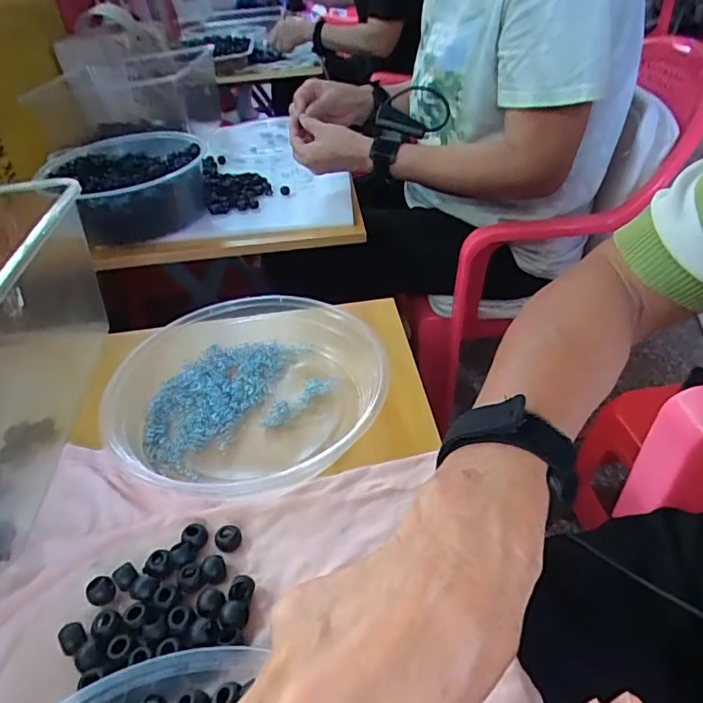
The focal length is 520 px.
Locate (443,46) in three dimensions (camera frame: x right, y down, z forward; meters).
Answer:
(0.125, -0.413, 0.708)

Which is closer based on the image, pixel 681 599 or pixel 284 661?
pixel 284 661

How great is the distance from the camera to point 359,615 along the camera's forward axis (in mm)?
176

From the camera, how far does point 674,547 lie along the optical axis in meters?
0.42

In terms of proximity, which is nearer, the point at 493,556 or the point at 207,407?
the point at 493,556

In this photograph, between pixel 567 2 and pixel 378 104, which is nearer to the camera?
pixel 567 2

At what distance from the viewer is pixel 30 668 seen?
27.5cm

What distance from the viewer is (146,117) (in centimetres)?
115.0

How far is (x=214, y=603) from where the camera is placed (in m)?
0.29

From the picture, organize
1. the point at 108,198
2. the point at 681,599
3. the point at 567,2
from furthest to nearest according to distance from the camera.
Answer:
the point at 108,198, the point at 567,2, the point at 681,599

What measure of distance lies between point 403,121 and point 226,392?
51.0cm

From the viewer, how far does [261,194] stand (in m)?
0.83

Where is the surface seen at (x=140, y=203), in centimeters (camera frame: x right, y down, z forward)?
(-27.4, -19.3, 68.0)

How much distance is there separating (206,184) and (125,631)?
713 millimetres

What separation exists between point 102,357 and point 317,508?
278 millimetres

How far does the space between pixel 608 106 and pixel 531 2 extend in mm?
179

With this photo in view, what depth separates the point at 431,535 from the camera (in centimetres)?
19.5

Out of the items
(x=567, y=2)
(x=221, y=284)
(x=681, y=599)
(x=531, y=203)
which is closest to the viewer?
(x=681, y=599)

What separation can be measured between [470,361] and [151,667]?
97.4 cm

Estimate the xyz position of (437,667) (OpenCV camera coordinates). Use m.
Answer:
(0.027, 0.100, 0.165)

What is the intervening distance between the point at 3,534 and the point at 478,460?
287 millimetres

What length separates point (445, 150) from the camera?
0.72 m

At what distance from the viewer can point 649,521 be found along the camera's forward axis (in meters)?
0.46
